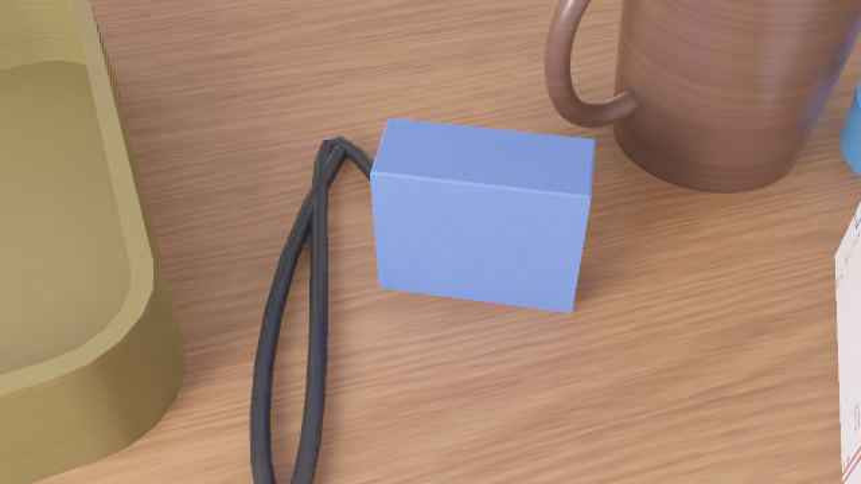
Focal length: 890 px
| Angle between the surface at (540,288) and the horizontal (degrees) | 90 degrees |
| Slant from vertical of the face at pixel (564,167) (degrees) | 90 degrees |
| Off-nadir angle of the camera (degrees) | 43 degrees |
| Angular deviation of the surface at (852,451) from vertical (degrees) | 0 degrees |
